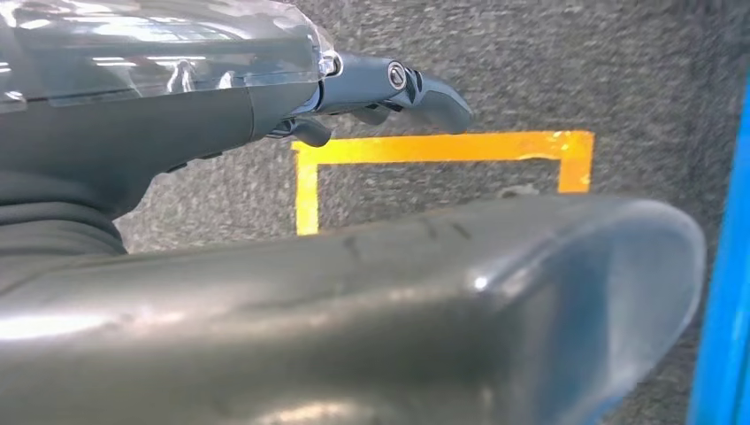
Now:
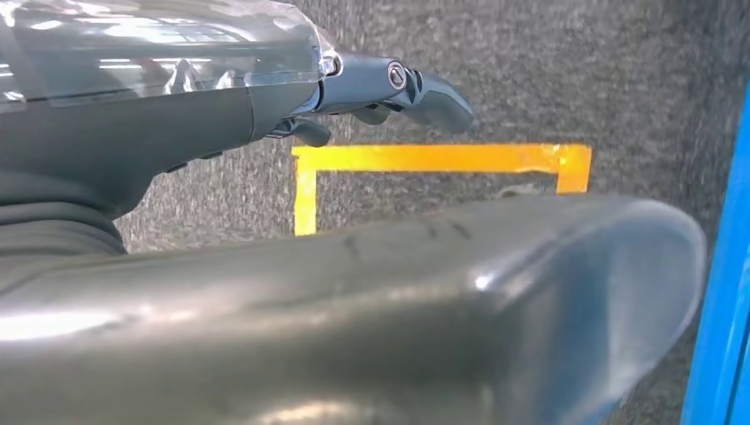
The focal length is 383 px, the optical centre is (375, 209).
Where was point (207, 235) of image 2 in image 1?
[209, 232]
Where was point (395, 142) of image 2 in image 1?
[396, 133]
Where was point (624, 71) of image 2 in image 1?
[625, 53]
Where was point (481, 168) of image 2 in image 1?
[482, 157]
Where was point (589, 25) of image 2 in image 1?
[588, 8]
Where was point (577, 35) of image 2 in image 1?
[577, 19]
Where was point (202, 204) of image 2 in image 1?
[203, 202]
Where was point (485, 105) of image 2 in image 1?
[484, 93]
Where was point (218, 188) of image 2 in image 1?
[219, 185]
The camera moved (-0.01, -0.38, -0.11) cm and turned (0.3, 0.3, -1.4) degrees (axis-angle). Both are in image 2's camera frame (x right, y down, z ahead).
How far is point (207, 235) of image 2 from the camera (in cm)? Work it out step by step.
Same point in image 1: (209, 232)
Lens distortion: small
Corrected for the turn = (209, 232) rotated by (-0.3, -0.3, 1.4) degrees = (206, 230)
Parallax in y = 230 − 235 = -5 px, too small to triangulate
Depth ≈ 30.5 cm
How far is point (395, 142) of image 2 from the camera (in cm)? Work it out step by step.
Same point in image 1: (396, 133)
Lens distortion: small
Corrected for the turn = (396, 133) rotated by (-0.3, -0.3, 1.4) degrees = (396, 136)
Parallax in y = 136 − 142 = -6 px, too small to triangulate
Depth ≈ 24.7 cm
